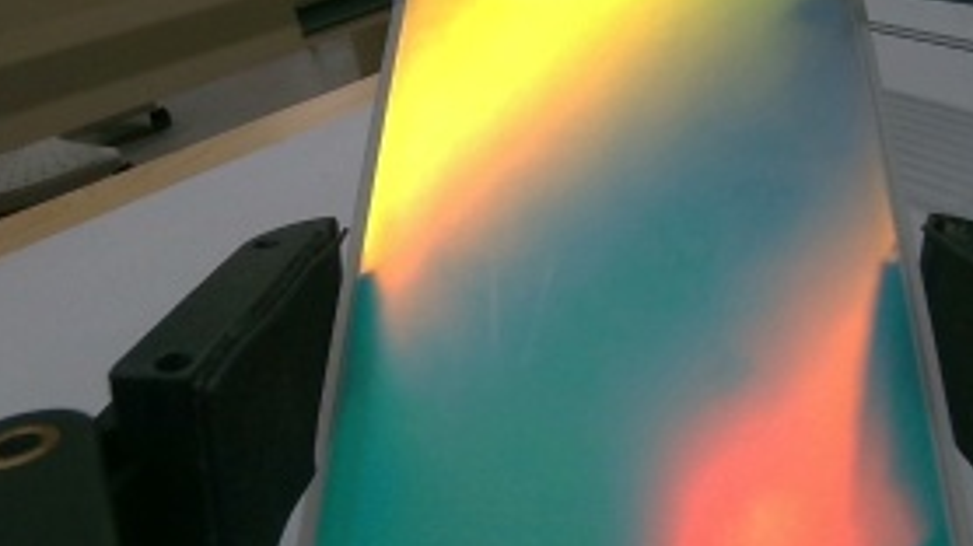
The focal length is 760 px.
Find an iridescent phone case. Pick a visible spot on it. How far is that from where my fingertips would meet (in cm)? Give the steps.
Where the fingertips would meet: at (611, 267), depth ≈ 11.4 cm
Iridescent phone case: at (631, 456), depth ≈ 7.8 cm
Ahead = object depth - fingertip depth = 7.8 - 11.4 = -3.6 cm
Right of the fingertips ≈ -0.1 cm
Down from the fingertips ≈ 1.7 cm
Distance = √(ahead² + right² + down²) = √((-3.6)² + (-0.1)² + 1.7²) = 4.0 cm
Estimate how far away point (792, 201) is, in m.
0.090
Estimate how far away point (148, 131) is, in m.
1.967
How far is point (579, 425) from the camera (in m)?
0.079
